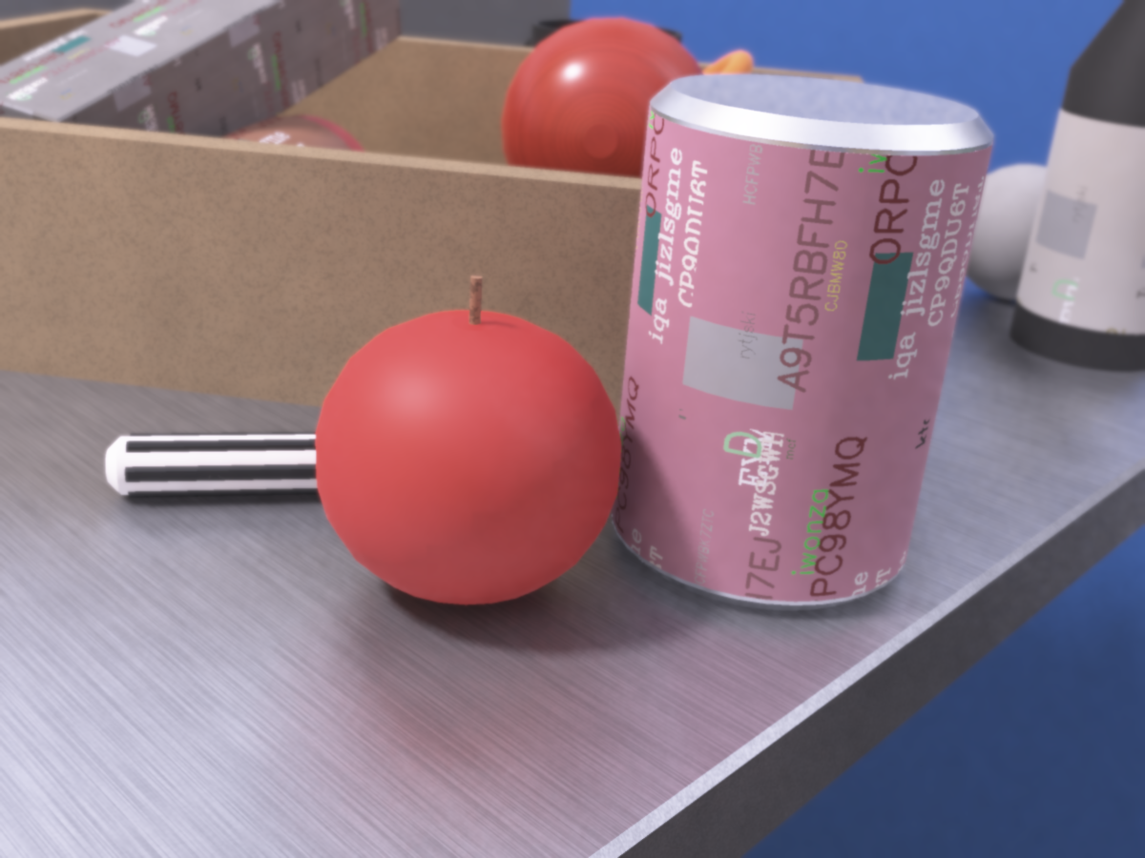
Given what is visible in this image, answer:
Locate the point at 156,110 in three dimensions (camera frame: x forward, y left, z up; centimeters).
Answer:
(39.0, 13.5, 10.4)

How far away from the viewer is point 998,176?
49.9 cm

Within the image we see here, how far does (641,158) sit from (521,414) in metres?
0.172

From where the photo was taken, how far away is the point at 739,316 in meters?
0.246

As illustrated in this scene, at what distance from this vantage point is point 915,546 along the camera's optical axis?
12.11 inches

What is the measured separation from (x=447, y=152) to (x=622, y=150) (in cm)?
25.3

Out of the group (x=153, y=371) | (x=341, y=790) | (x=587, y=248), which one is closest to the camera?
(x=341, y=790)

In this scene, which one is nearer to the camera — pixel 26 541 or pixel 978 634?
pixel 26 541

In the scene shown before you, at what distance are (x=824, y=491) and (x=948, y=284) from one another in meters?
0.051

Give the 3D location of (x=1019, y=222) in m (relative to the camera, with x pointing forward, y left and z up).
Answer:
(0.486, -0.181, 0.084)

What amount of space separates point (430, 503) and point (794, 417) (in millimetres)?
78

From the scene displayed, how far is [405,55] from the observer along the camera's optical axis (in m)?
0.600

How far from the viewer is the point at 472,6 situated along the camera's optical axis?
157.21 inches

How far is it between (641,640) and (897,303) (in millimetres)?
89

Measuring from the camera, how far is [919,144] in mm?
231

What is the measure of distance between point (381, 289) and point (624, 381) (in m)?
0.094

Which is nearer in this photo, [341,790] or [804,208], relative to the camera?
[341,790]

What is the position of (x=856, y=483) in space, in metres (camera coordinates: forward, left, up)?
(0.260, -0.061, -0.012)

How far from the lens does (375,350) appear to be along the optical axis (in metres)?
0.251

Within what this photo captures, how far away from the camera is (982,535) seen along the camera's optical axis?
1.037 feet

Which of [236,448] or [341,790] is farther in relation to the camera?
[236,448]

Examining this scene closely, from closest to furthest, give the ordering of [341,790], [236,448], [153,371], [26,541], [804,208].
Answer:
[341,790] < [804,208] < [26,541] < [236,448] < [153,371]

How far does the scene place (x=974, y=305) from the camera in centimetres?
50.7
